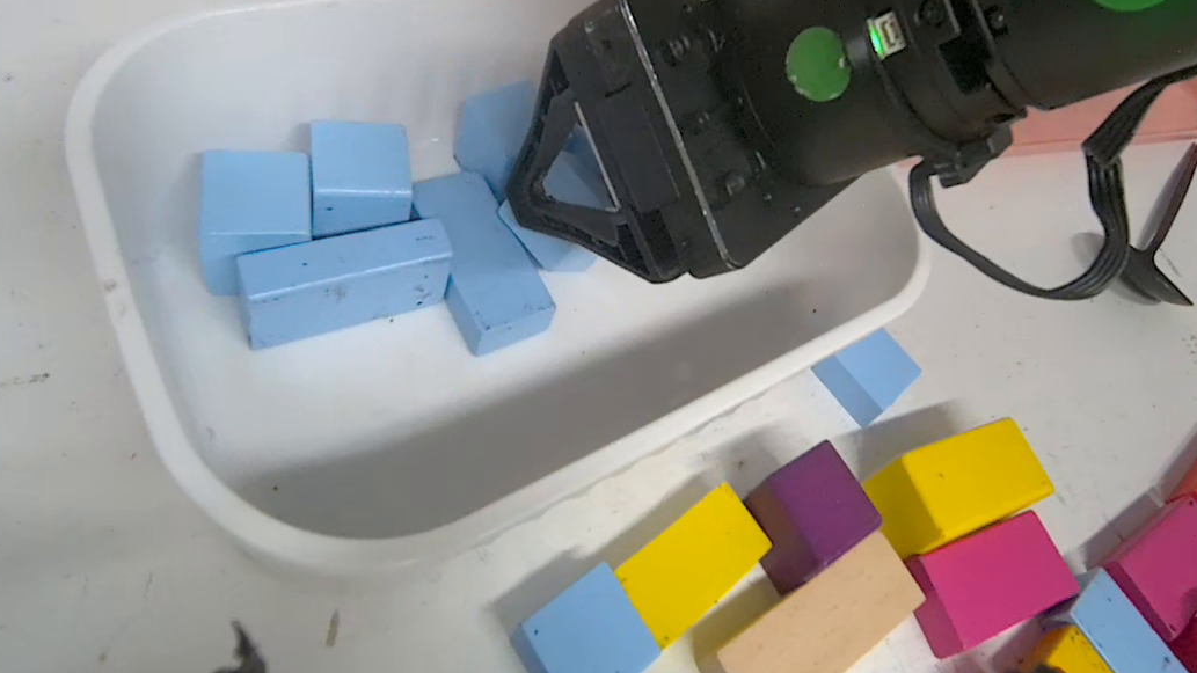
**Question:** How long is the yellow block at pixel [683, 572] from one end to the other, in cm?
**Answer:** Around 4.6 centimetres, longest side.

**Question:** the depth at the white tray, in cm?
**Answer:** 23.3 centimetres.

